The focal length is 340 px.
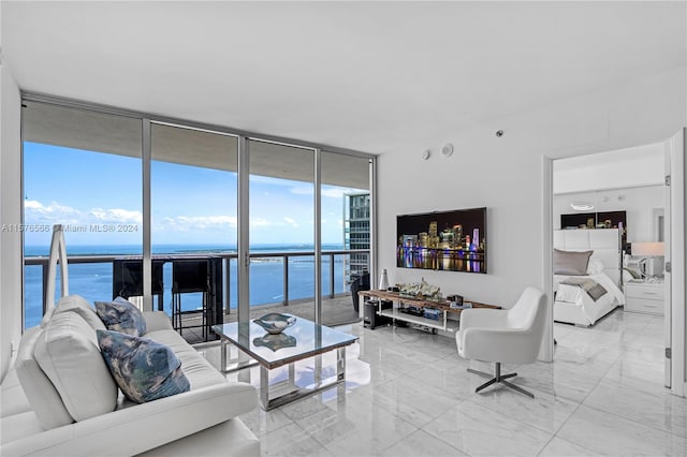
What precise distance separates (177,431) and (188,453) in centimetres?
10

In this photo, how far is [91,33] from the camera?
7.23 feet

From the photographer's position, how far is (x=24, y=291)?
324 centimetres

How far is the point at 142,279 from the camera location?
3.68m

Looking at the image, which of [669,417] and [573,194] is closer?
[669,417]

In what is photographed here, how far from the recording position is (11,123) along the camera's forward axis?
2.75 m

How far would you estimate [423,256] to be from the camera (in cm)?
464

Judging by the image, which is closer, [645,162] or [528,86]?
[528,86]

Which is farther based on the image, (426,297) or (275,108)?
(426,297)

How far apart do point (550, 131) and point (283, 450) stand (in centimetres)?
365

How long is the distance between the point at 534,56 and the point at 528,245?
6.26 feet

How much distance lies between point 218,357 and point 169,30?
3028 millimetres

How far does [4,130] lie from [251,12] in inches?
84.2

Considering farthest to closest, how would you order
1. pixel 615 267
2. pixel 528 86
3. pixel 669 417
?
pixel 615 267
pixel 528 86
pixel 669 417

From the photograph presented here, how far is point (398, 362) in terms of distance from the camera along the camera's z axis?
3500 mm

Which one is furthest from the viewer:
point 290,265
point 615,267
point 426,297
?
point 615,267

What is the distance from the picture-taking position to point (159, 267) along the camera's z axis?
3885 mm

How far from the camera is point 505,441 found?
2115 millimetres

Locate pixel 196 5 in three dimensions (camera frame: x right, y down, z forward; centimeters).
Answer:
(-83, -126, 194)

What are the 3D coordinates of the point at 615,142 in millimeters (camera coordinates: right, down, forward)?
(2443, -776, 3074)

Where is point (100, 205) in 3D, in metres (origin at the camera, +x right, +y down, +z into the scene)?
(-2.51, -0.24, 3.54)

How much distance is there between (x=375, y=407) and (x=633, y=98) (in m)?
3.37

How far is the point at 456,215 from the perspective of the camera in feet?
14.0
